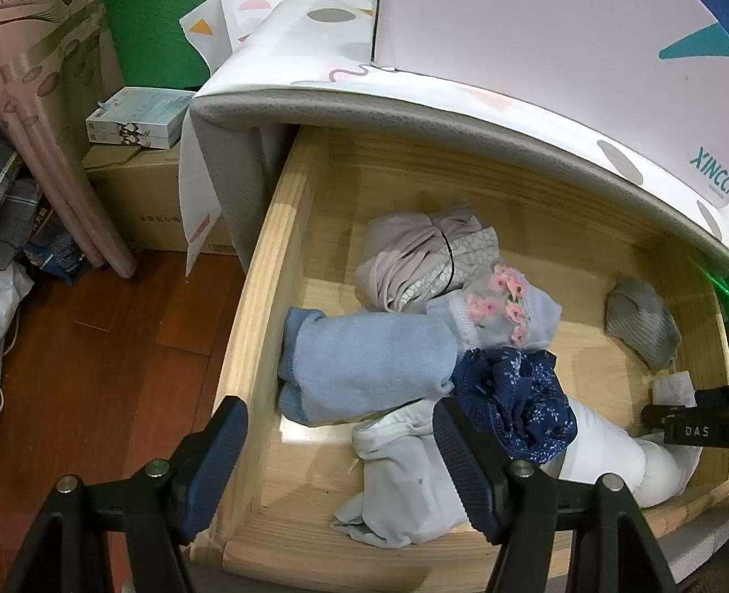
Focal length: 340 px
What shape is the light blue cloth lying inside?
It is bundled into a roughly cylindrical roll.
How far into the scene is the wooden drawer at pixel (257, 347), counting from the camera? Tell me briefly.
13.5 cm, roughly.
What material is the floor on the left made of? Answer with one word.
Wood
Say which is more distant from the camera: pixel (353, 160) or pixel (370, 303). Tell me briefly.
Pixel (353, 160) is further.
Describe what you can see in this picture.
Your two dark gripper jaws reach toward an open wooden drawer holding several folded and bundled cloth items in blue, grey, white and navy, with a pale box on the surface above it and a reddish-brown floor to the left.
